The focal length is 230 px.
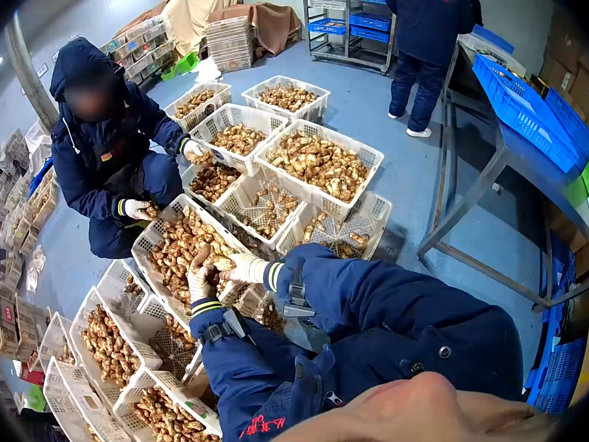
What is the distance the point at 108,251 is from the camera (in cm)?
67.1

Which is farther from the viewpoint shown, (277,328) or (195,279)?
(277,328)

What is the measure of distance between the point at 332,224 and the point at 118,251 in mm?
1014

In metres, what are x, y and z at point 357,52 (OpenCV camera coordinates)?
(0.786, -2.083, 2.130)

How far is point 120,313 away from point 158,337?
255 mm

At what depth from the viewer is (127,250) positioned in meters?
0.751

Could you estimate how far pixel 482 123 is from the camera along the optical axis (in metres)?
1.517

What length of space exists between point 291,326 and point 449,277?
0.837 meters

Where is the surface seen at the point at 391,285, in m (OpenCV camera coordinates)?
(0.147, 0.098, 0.310)

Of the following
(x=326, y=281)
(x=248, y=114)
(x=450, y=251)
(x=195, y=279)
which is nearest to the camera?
(x=326, y=281)

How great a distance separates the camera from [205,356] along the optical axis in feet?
1.236

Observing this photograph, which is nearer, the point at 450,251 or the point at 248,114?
the point at 450,251

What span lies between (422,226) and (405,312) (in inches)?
40.54

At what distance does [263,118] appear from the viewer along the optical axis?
1.185 m

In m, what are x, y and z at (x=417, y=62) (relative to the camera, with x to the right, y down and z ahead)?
(0.857, -1.090, 1.091)

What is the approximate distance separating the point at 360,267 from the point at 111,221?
0.913m

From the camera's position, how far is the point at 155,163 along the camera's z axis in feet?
2.592

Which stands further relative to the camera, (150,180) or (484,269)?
(484,269)

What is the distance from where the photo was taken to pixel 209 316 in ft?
1.385

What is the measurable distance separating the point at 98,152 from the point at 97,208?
21.3 cm

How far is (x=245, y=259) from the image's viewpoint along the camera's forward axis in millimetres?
530

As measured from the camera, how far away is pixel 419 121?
52.61 inches

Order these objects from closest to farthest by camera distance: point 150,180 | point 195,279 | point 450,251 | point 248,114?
point 195,279
point 150,180
point 450,251
point 248,114
